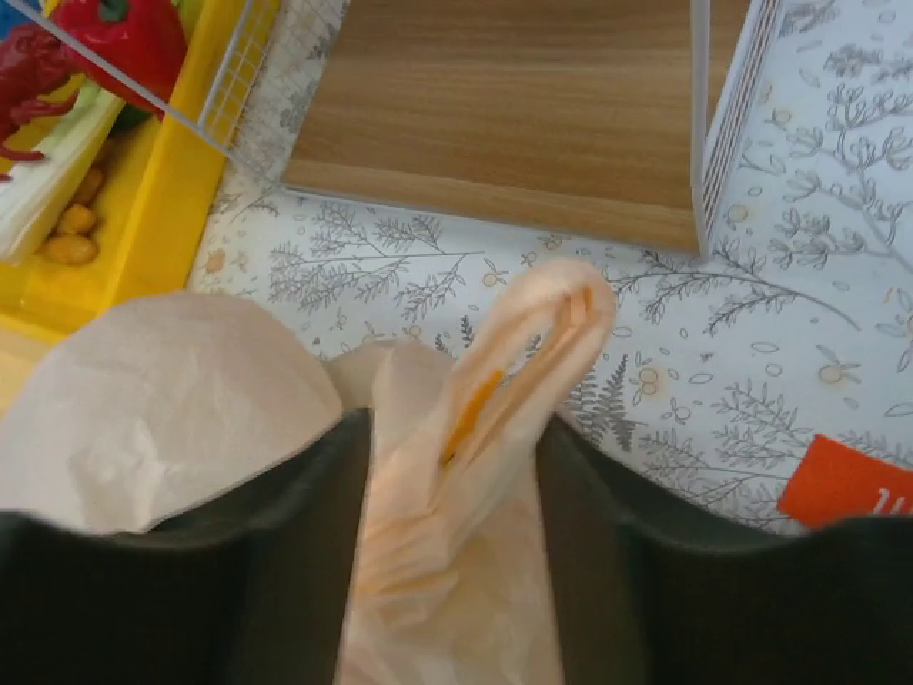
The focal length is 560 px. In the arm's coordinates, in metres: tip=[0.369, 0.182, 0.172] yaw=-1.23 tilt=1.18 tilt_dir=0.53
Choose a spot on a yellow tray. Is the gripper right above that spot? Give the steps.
Yellow tray: at (153, 203)
Spot straight below the gripper: (451, 420)
Offset right in the picture ≈ -0.279 m
Offset up in the picture ≈ 0.182 m
Picture right, in the arm's axes = (cos(yaw), sin(yaw)) = (cos(-1.23), sin(-1.23)) = (0.334, -0.942)
Picture up, in the arm's axes = (-sin(yaw), cos(yaw)) = (0.942, 0.334)
Move = offset right * picture right + offset up * picture up = -0.279 * (0.334, -0.942) + 0.182 * (0.942, 0.334) = (0.078, 0.324) m
Target = tip + move = (0.369, 0.182) + (0.078, 0.324) = (0.447, 0.506) m
Distance to move = sqrt(0.078^2 + 0.324^2) = 0.333 m
Lined up (within 0.02 m)? 0.333 >= 0.02, so no
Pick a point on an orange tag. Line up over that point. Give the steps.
Orange tag: at (838, 484)
Spot straight below the gripper: (451, 420)
Offset right in the picture ≈ 0.109 m
Offset up in the picture ≈ -0.014 m
Picture right, in the arm's axes = (cos(yaw), sin(yaw)) = (cos(-1.23), sin(-1.23)) = (0.334, -0.942)
Picture up, in the arm's axes = (-sin(yaw), cos(yaw)) = (0.942, 0.334)
Move = offset right * picture right + offset up * picture up = 0.109 * (0.334, -0.942) + (-0.014) * (0.942, 0.334) = (0.023, -0.107) m
Target = tip + move = (0.369, 0.182) + (0.023, -0.107) = (0.392, 0.075) m
Distance to move = sqrt(0.023^2 + (-0.107)^2) = 0.109 m
Lined up already (within 0.02 m)? 0.109 >= 0.02, so no
